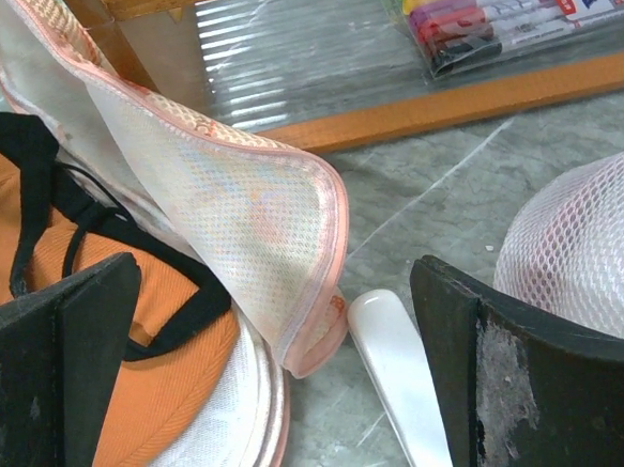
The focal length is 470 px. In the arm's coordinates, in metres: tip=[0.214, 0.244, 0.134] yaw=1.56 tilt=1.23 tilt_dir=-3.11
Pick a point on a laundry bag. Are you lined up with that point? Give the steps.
Laundry bag: at (619, 255)
Going straight down, the gripper lands at: (291, 293)
Offset right in the picture ≈ 0.116 m
Offset up in the picture ≈ 0.005 m
Picture right, in the arm's axes = (cos(yaw), sin(yaw)) = (cos(1.56), sin(1.56)) = (0.011, 1.000)
Picture up, in the arm's axes = (-sin(yaw), cos(yaw)) = (-1.000, 0.011)
Move = offset right · picture right + offset up · picture up = 0.116 · (0.011, 1.000) + 0.005 · (-1.000, 0.011) = (-0.004, 0.116) m
Target = tip + move = (0.214, 0.244) + (-0.004, 0.116) = (0.210, 0.360) m
Length of the move = √((-0.004)² + 0.116²) = 0.116 m
Lined up (within 0.02 m)? 0.116 ≥ 0.02, so no
